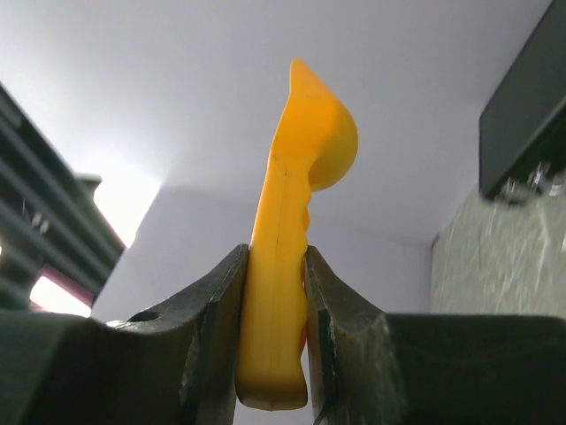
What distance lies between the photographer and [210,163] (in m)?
0.96

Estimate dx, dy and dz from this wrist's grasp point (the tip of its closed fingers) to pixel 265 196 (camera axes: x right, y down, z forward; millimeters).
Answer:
(-6, -25, 8)

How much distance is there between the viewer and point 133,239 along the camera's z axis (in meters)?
0.98

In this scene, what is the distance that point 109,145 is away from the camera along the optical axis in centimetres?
102.9

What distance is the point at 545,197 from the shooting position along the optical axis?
49.6 cm

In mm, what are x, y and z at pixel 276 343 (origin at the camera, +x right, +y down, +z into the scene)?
(-4, 43, 111)

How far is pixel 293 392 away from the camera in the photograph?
10.3 cm

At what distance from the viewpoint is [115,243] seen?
11.865 ft

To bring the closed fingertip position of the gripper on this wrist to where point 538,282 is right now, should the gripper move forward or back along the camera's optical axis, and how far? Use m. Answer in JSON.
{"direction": "forward", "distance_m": 0.315}

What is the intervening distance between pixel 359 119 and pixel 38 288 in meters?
3.34

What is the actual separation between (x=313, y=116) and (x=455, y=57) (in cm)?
53.0

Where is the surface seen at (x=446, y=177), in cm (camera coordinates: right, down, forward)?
(36.9, -7.9, 81.8)

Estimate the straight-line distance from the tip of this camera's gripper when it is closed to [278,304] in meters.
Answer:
0.03

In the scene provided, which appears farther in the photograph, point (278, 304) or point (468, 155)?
point (468, 155)

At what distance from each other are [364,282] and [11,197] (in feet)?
10.03

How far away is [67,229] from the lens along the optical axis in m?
3.19

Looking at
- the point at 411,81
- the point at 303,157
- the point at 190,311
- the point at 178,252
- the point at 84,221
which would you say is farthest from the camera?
the point at 84,221

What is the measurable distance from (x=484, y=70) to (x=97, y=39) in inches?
29.79

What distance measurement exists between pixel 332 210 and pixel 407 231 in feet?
0.75

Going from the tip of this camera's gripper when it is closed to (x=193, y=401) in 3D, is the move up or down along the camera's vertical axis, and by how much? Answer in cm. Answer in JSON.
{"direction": "down", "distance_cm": 1.8}

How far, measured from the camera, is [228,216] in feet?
3.42

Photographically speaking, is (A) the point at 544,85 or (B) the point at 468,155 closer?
(A) the point at 544,85

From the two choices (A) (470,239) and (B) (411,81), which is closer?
(B) (411,81)

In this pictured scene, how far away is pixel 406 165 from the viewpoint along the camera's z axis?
32.24 inches

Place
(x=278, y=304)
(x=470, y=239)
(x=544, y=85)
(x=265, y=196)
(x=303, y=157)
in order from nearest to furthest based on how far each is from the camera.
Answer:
(x=278, y=304) < (x=265, y=196) < (x=303, y=157) < (x=544, y=85) < (x=470, y=239)

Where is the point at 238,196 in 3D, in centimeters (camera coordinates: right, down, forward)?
(-15.8, -4.5, 106.7)

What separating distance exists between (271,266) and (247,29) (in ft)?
2.01
